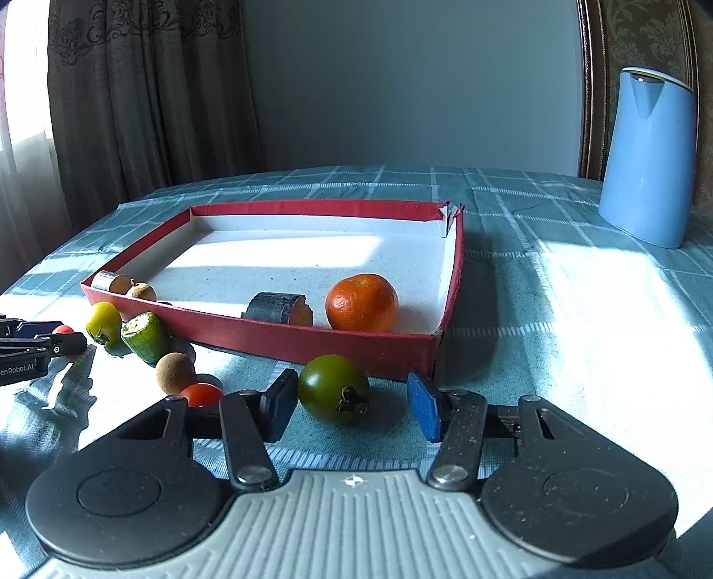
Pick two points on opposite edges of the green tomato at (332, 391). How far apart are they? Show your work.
Actual span: about 2.9 cm
Opposite edges: (332, 425), (334, 354)
Span in pixels = sqrt((334 - 332)^2 + (425 - 354)^2) = 71 px
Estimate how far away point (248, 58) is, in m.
1.069
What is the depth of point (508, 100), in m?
0.812
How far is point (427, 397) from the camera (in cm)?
10.1
